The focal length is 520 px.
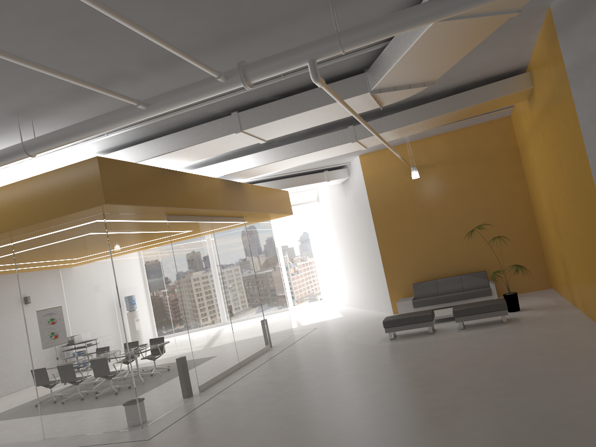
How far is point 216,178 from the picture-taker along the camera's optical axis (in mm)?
10656

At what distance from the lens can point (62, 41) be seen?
197 inches

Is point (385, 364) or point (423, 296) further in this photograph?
point (423, 296)

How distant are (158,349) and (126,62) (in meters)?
4.72

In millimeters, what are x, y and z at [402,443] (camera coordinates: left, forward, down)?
(-1029, 5084, 2164)

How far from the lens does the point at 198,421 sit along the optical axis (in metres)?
7.44

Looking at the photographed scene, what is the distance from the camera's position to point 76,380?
26.4ft

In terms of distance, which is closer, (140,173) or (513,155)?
(140,173)

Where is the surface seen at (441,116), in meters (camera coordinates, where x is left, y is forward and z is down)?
(-2.67, 9.60, -2.00)

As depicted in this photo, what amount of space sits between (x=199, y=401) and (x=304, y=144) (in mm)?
5205

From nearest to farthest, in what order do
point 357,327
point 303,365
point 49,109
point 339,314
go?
point 49,109
point 303,365
point 357,327
point 339,314

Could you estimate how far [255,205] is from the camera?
40.5 ft

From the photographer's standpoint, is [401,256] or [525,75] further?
[401,256]

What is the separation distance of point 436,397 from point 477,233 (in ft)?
26.3

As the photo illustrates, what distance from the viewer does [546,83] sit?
787cm

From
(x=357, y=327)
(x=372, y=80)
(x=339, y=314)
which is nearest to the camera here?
(x=372, y=80)

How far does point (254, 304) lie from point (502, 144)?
752 cm

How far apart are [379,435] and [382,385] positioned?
195cm

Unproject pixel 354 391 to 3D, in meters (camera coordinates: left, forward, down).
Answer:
(-0.80, 7.26, 2.37)

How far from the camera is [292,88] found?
7736mm

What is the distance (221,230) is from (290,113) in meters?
4.45

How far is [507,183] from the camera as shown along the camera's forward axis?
43.4 feet

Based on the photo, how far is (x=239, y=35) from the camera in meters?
5.64
